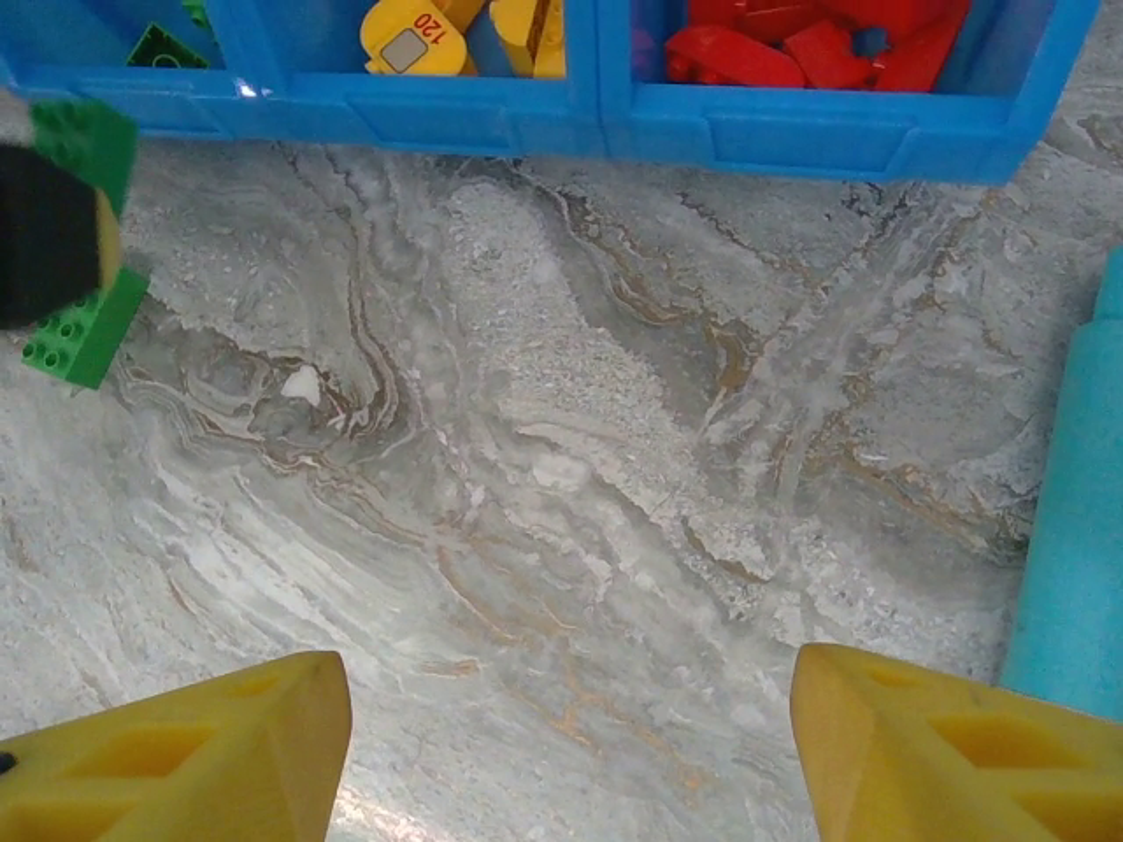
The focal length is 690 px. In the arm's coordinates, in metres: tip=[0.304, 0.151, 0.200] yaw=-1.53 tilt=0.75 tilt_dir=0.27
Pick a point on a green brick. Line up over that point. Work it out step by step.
Green brick: at (83, 135)
Spot straight below the gripper: (669, 639)
Offset right in the picture ~ -0.208 m
Offset up in the picture ~ 0.191 m
Picture right, in the arm's axes = (cos(yaw), sin(yaw)) = (cos(-1.53), sin(-1.53)) = (0.041, -0.999)
Picture up, in the arm's axes = (-sin(yaw), cos(yaw)) = (0.999, 0.041)
Move = offset right * picture right + offset up * picture up = -0.208 * (0.041, -0.999) + 0.191 * (0.999, 0.041) = (0.182, 0.216) m
Goal = tip + move = (0.304, 0.151) + (0.182, 0.216) = (0.486, 0.367) m
Length of the move = sqrt(0.182**2 + 0.216**2) = 0.282 m
Lined up already (within 0.02 m)? 0.282 >= 0.02, so no
